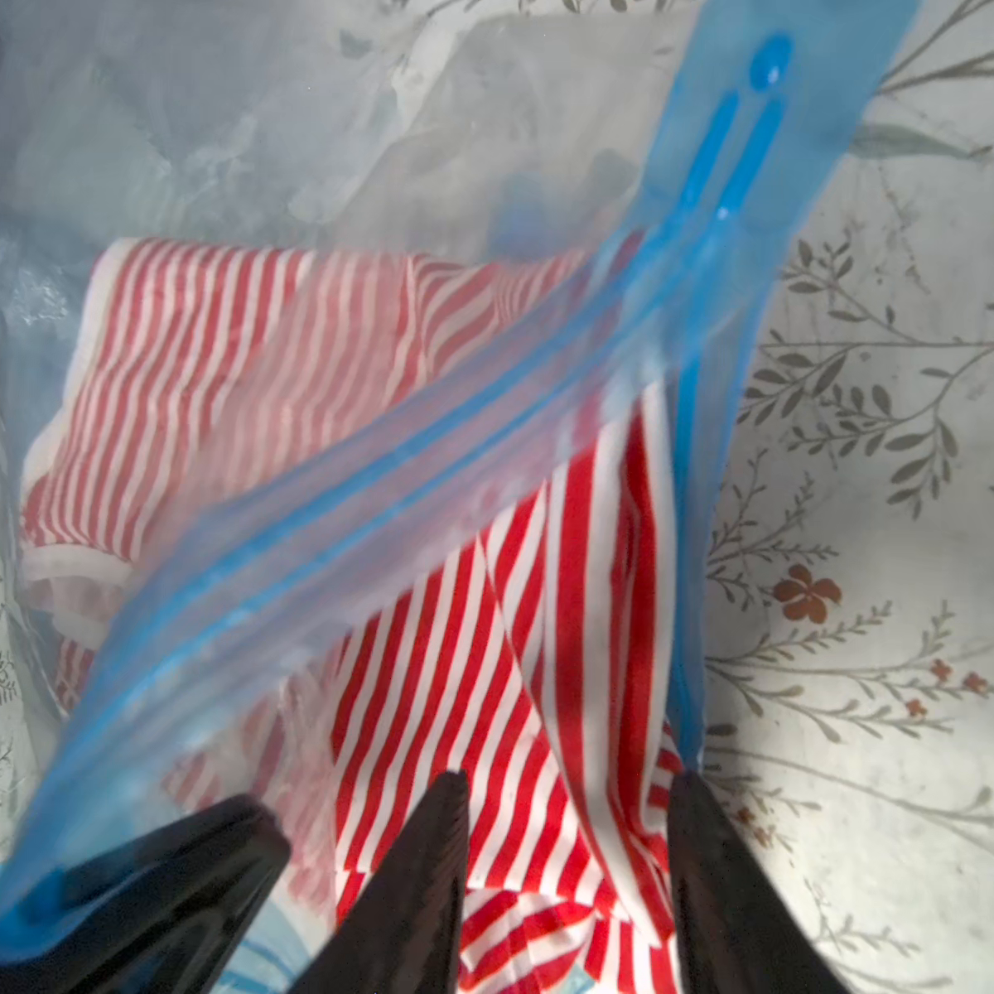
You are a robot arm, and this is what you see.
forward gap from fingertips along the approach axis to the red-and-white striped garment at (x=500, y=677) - 0.065 metres.
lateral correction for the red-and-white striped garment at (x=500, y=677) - Left.
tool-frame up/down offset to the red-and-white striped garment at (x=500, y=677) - Down 0.036 metres.
